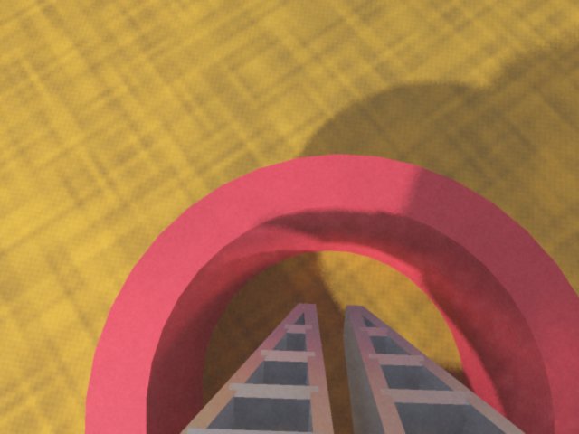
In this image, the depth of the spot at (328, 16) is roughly 16.4 cm.
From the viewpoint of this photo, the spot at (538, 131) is 14.9 cm away.
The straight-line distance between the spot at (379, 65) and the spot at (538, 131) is 5.8 cm.
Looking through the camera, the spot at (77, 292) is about 14.0 cm away.
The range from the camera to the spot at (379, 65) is 15.8 cm.
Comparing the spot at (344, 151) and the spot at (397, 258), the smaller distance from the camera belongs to the spot at (397, 258).
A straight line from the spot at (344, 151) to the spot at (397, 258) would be 4.3 cm long.
